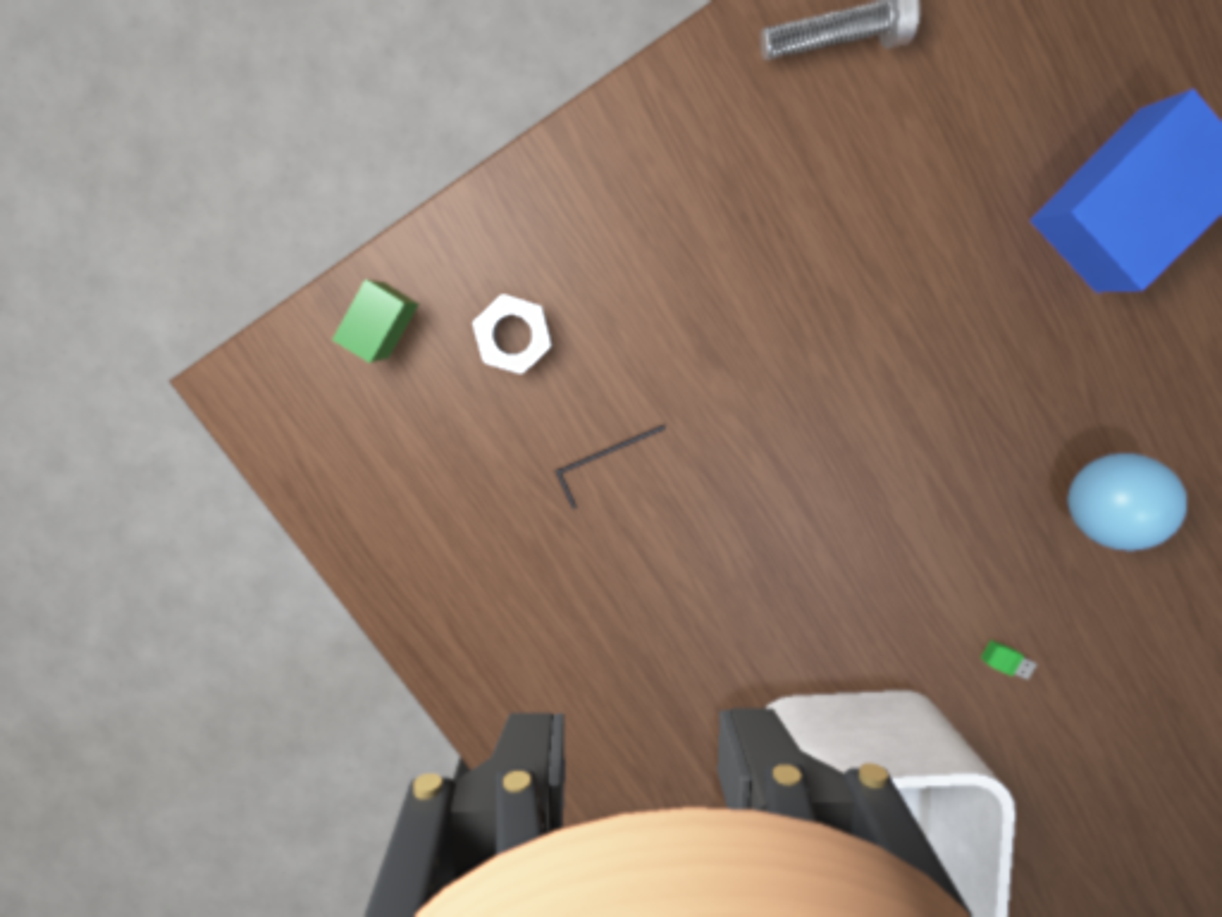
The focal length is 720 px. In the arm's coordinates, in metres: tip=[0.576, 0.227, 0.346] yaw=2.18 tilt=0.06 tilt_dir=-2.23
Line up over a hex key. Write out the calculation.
Hex key: at (600, 454)
Spot straight below the gripper: (614, 453)
Offset right in the image ≈ -0.009 m
Offset up in the image ≈ 0.000 m
Image right, in the arm's axes = (cos(yaw), sin(yaw)) = (cos(2.18), sin(2.18)) = (-0.572, 0.820)
Image up, in the arm's axes = (-sin(yaw), cos(yaw)) = (-0.820, -0.572)
Move = offset right × image right + offset up × image up = -0.009 × (-0.572, 0.820) + 0.000 × (-0.820, -0.572) = (0.005, -0.007) m
Target = tip + move = (0.576, 0.227) + (0.005, -0.007) = (0.581, 0.220) m
Distance to move = √(0.005² + (-0.007)²) = 0.009 m
Lined up before moving (within 0.02 m)? 0.009 < 0.02, so yes
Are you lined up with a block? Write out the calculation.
Block: at (375, 321)
Spot straight below the gripper: (614, 453)
Offset right in the image ≈ -0.130 m
Offset up in the image ≈ 0.081 m
Image right, in the arm's axes = (cos(yaw), sin(yaw)) = (cos(2.18), sin(2.18)) = (-0.572, 0.820)
Image up, in the arm's axes = (-sin(yaw), cos(yaw)) = (-0.820, -0.572)
Move = offset right × image right + offset up × image up = -0.130 × (-0.572, 0.820) + 0.081 × (-0.820, -0.572) = (0.008, -0.153) m
Target = tip + move = (0.576, 0.227) + (0.008, -0.153) = (0.584, 0.074) m
Distance to move = √(0.008² + (-0.153)²) = 0.153 m
Lined up (within 0.02 m)? 0.153 ≥ 0.02, so no
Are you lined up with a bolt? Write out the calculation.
Bolt: at (843, 27)
Spot straight below the gripper: (614, 453)
Offset right in the image ≈ 0.121 m
Offset up in the image ≈ 0.231 m
Image right, in the arm's axes = (cos(yaw), sin(yaw)) = (cos(2.18), sin(2.18)) = (-0.572, 0.820)
Image up, in the arm's axes = (-sin(yaw), cos(yaw)) = (-0.820, -0.572)
Move = offset right × image right + offset up × image up = 0.121 × (-0.572, 0.820) + 0.231 × (-0.820, -0.572) = (-0.259, -0.033) m
Target = tip + move = (0.576, 0.227) + (-0.259, -0.033) = (0.317, 0.194) m
Distance to move = √((-0.259)² + (-0.033)²) = 0.261 m
Lined up (within 0.02 m)? 0.261 ≥ 0.02, so no
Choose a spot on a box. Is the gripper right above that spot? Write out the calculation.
Box: at (1139, 197)
Spot straight below the gripper: (614, 453)
Offset right in the image ≈ 0.277 m
Offset up in the image ≈ 0.143 m
Image right, in the arm's axes = (cos(yaw), sin(yaw)) = (cos(2.18), sin(2.18)) = (-0.572, 0.820)
Image up, in the arm's axes = (-sin(yaw), cos(yaw)) = (-0.820, -0.572)
Move = offset right × image right + offset up × image up = 0.277 × (-0.572, 0.820) + 0.143 × (-0.820, -0.572) = (-0.276, 0.145) m
Target = tip + move = (0.576, 0.227) + (-0.276, 0.145) = (0.300, 0.372) m
Distance to move = √((-0.276)² + 0.145²) = 0.312 m
Lined up (within 0.02 m)? 0.312 ≥ 0.02, so no
